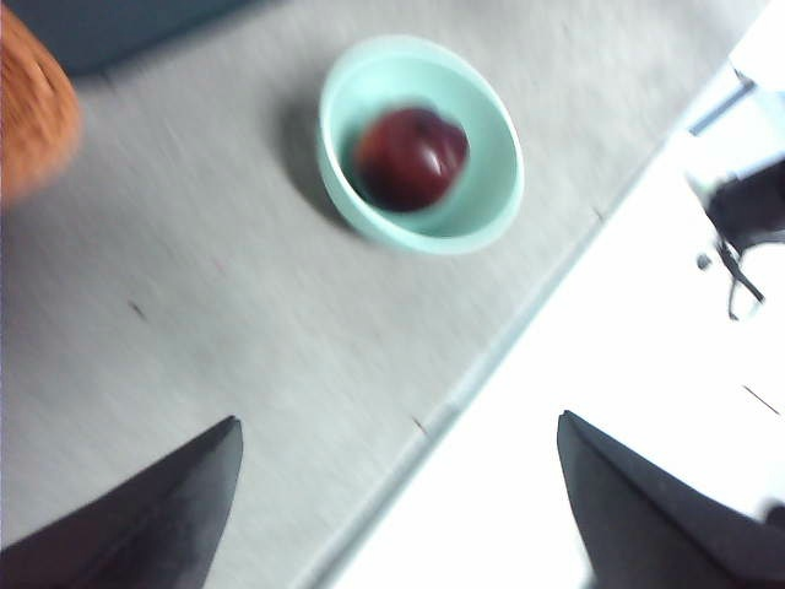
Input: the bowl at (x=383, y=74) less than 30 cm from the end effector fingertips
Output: Yes.
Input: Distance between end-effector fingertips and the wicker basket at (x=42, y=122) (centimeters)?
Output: 18.5 cm.
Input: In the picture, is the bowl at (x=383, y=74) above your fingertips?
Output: Yes.
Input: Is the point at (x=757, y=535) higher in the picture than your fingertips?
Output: No.
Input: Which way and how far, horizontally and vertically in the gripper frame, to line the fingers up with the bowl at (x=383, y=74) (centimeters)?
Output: Left 1.2 cm and up 7.8 cm.
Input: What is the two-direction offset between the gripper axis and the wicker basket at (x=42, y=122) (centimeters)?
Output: Left 13.5 cm and up 5.9 cm.
